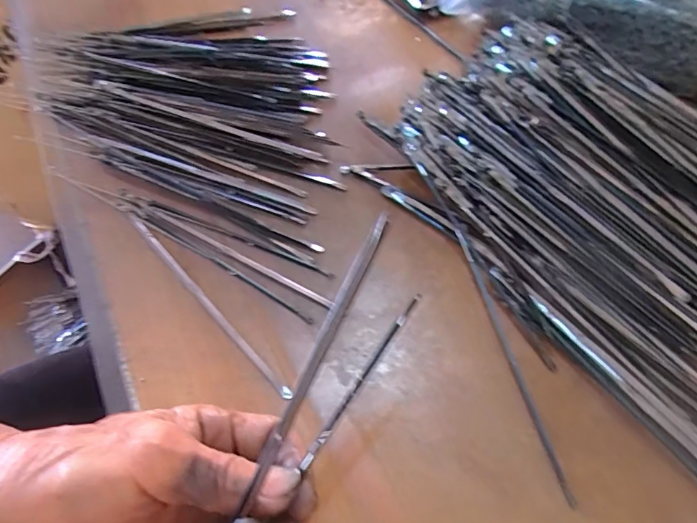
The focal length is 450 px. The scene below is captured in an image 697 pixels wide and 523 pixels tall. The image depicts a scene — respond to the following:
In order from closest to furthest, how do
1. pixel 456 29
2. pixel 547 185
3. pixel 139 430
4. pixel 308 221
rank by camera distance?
pixel 139 430, pixel 547 185, pixel 308 221, pixel 456 29

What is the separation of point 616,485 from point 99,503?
0.24 metres

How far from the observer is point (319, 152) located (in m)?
0.34

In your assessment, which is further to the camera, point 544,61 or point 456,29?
point 456,29

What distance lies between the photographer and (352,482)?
0.24 metres

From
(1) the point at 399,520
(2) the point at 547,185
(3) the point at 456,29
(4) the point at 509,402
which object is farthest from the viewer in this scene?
(3) the point at 456,29

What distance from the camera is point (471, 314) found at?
28.5cm

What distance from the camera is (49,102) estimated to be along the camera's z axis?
365mm

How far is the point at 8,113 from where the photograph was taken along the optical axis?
721 millimetres

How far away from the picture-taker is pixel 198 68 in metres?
0.38

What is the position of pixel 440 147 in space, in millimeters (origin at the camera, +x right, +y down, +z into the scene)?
(62, -77, 305)

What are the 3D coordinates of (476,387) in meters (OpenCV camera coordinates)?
(0.075, 0.074, 0.263)

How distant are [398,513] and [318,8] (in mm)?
433

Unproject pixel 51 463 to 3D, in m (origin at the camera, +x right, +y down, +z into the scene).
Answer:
(-0.112, 0.076, 0.169)

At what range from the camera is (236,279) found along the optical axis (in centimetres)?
29.7

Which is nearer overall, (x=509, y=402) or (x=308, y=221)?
(x=509, y=402)

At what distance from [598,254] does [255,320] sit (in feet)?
0.70

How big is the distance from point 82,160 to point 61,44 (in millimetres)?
139

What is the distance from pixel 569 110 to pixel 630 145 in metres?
0.04

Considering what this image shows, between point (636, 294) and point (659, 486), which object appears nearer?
point (659, 486)

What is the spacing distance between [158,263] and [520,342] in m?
0.24

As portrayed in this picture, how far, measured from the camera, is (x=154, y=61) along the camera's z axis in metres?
0.38

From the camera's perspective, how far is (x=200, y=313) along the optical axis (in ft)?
0.93
